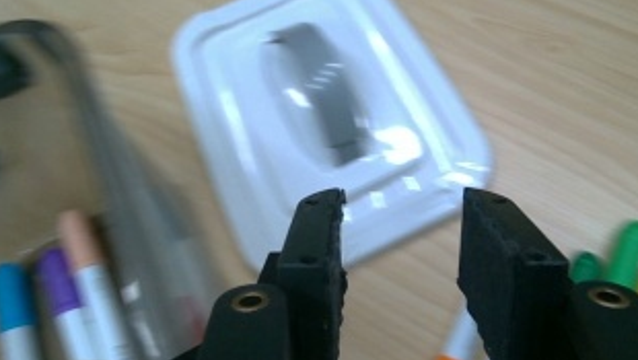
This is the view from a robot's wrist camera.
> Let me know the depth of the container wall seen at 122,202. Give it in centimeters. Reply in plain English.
Relative to the camera, the container wall seen at 122,202 sits at a depth of 17.1 centimeters.
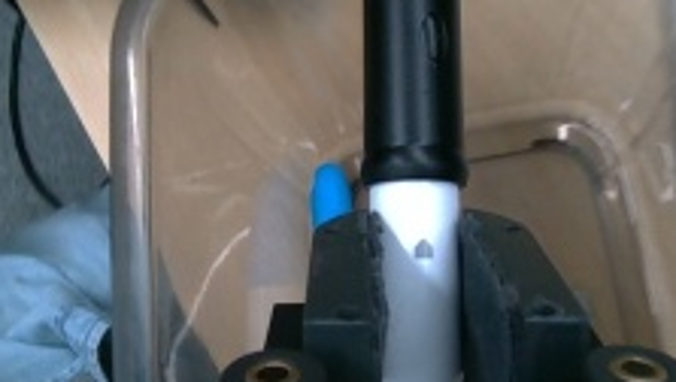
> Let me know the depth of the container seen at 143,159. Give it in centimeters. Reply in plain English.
Relative to the camera, the container seen at 143,159 sits at a depth of 15.8 centimeters.
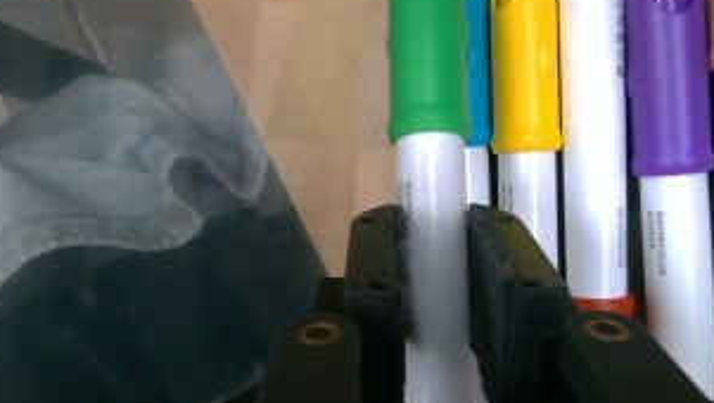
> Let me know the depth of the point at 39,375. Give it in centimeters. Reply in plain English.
Relative to the camera, the point at 39,375 sits at a depth of 21.2 centimeters.
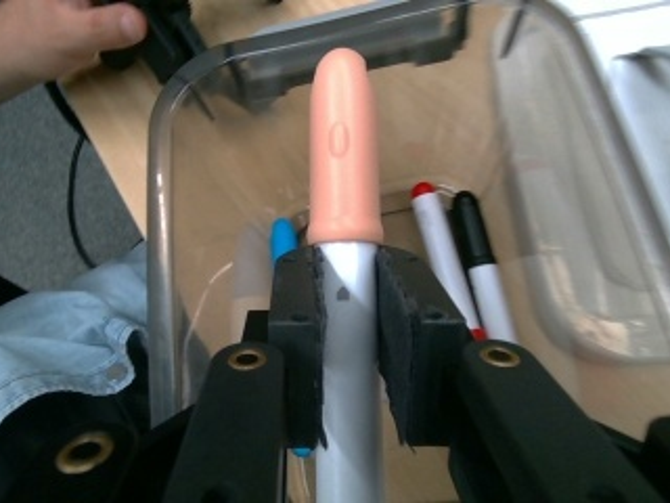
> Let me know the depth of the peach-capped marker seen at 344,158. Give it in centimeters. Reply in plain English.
Relative to the camera, the peach-capped marker seen at 344,158 sits at a depth of 10.9 centimeters.
